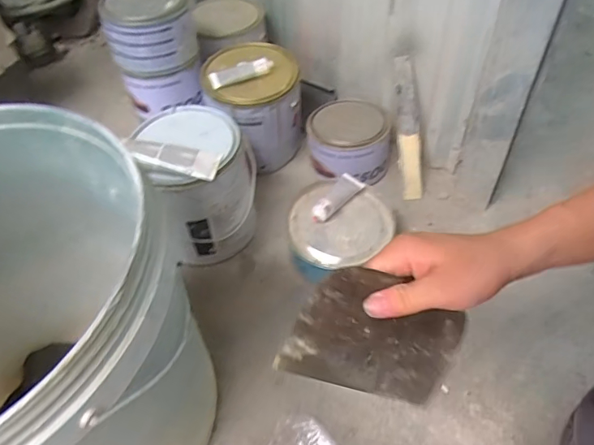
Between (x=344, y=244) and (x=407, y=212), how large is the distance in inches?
6.13

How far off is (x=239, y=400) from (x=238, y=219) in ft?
0.788

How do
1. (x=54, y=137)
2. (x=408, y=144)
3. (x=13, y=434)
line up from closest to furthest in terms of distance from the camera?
(x=13, y=434) → (x=54, y=137) → (x=408, y=144)

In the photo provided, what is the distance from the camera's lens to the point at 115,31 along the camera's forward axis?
27.06 inches

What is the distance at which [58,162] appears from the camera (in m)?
0.436

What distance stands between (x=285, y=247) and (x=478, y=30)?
0.423 m

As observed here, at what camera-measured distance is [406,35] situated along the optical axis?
71.8cm

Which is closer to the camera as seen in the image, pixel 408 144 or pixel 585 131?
pixel 408 144

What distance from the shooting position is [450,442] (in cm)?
53.8

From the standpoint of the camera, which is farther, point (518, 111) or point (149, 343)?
point (518, 111)

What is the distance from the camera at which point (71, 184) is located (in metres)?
0.457

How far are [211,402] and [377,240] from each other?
300mm

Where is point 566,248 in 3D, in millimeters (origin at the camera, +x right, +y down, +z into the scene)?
(206, 20, 362)

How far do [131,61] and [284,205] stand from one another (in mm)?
323

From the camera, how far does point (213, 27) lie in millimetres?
854

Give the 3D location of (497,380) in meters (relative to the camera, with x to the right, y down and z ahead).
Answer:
(0.244, 0.193, 0.580)

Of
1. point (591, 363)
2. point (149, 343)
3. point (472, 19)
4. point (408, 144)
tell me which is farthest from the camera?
point (408, 144)

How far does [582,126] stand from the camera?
0.864 metres

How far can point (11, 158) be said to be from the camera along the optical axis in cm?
44.0

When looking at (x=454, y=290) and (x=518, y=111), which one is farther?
(x=518, y=111)

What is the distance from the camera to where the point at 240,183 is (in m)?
0.661

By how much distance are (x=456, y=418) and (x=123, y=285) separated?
1.447 ft

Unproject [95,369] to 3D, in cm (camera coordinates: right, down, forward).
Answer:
(-11.8, 8.6, 27.8)
